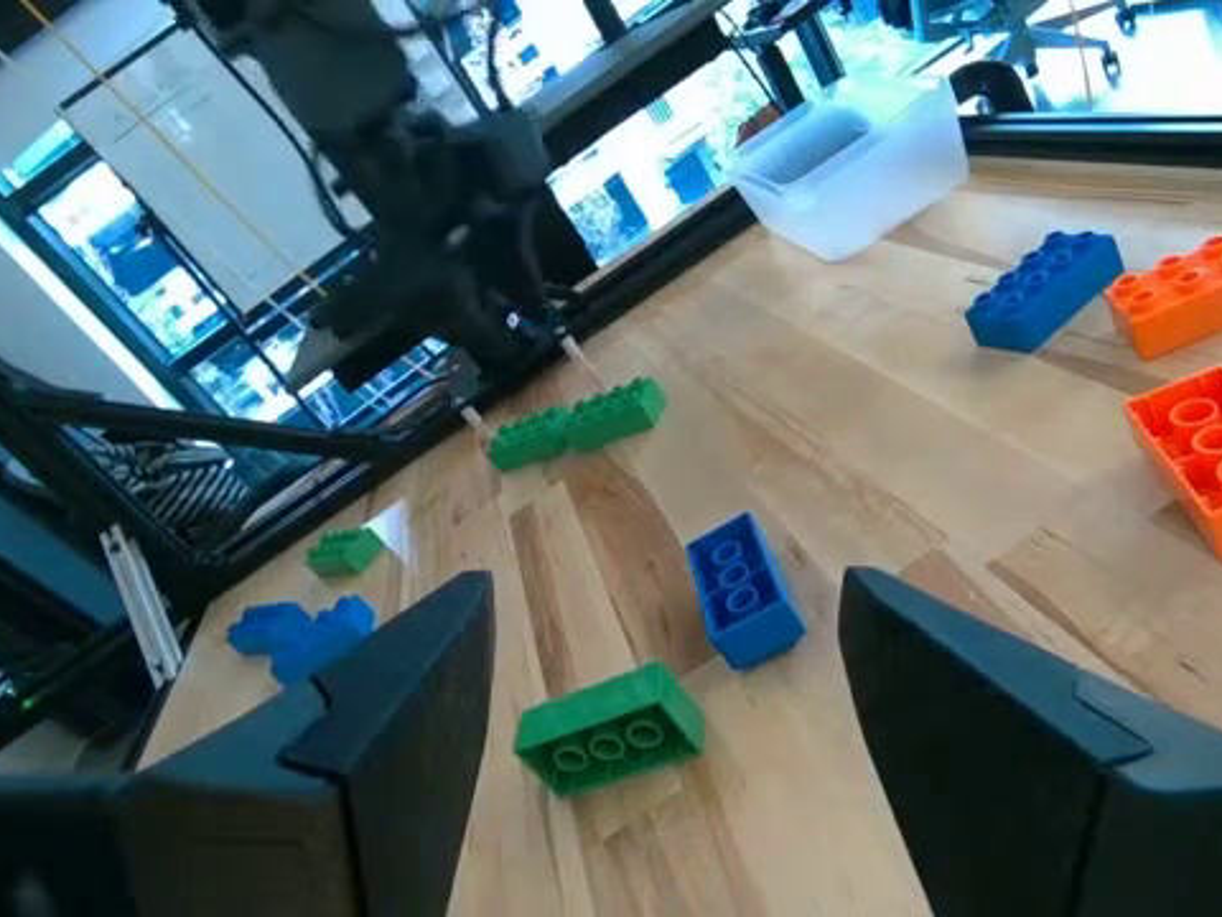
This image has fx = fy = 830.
Prompt: If the green block at <614, 729> and the blue block at <1067, 271> traded places in a tray, with the green block at <614, 729> moving to where the blue block at <1067, 271> is, which way in the image would the green block at <614, 729> move, left or right?
Response: right

Prompt: If the wrist rolled 180 degrees so the camera is upside down, would the blue block at <1067, 271> show up to the left or right of the green block at <614, 729>?
Response: left

Prompt: Looking from the bottom of the picture upward, is the green block at <614, 729> seen earlier than the blue block at <1067, 271>?
Response: yes

